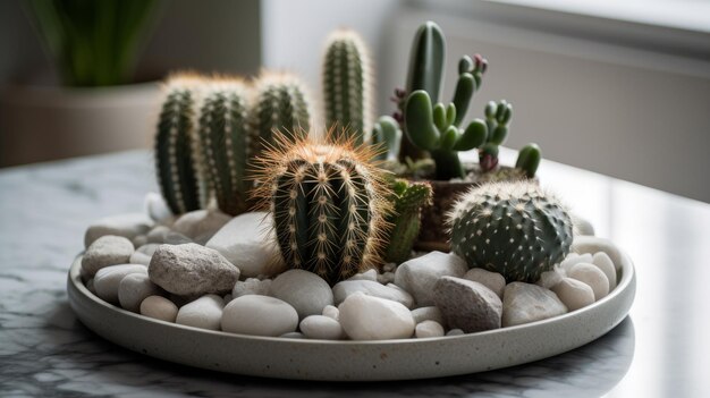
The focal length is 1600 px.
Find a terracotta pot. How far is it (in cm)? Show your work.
Location: (440, 211)
Endpoints: (416, 250), (475, 168)
Span in the image = √((475 - 416)² + (250 - 168)²) = 101 px
Physical span ≈ 7.2 cm
Distance from the camera = focal length · physical span / span in the image = 1600 · 7.2 / 101 = 114.1 cm
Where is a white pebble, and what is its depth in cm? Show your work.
Location: (374, 319)
Endpoints: (340, 312), (414, 325)
Span in the image = √((414 - 340)² + (325 - 312)²) = 75 px
Physical span ≈ 4.4 cm
Distance from the camera = focal length · physical span / span in the image = 1600 · 4.4 / 75 = 93.9 cm
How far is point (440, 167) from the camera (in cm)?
116.1
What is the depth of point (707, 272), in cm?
115.6
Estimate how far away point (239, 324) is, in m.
0.948
